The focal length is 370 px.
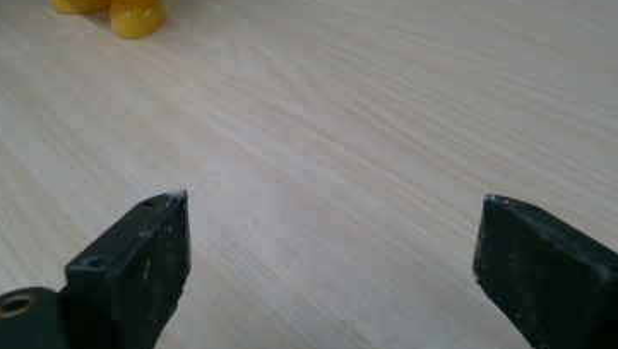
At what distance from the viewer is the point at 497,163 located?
0.657 ft

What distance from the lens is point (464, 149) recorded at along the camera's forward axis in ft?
0.673

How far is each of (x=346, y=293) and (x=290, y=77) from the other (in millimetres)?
140

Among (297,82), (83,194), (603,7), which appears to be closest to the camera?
(83,194)

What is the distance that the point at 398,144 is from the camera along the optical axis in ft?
0.666

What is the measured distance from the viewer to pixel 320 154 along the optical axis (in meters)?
0.192

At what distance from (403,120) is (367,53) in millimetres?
68

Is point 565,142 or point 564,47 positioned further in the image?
point 564,47

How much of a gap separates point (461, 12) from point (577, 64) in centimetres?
9.3

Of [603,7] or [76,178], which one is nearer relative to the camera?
[76,178]

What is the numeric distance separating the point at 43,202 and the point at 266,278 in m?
0.104

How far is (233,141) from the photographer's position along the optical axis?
19.2cm

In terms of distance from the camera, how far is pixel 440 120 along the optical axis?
0.219m

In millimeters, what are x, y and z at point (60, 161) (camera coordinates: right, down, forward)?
(-119, -6, 173)

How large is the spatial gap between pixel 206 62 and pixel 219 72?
0.014m

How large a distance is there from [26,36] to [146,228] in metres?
0.246

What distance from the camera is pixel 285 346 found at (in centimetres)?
13.0

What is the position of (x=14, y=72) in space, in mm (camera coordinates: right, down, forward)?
(-173, -60, 212)

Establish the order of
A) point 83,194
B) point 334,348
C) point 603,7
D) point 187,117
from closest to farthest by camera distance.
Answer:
point 334,348
point 83,194
point 187,117
point 603,7

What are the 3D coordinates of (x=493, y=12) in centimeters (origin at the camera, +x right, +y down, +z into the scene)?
(15.2, -13.3, 31.3)

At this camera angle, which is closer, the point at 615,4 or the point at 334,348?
the point at 334,348

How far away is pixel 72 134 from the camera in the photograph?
185 mm

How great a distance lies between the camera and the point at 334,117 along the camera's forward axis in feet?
0.697
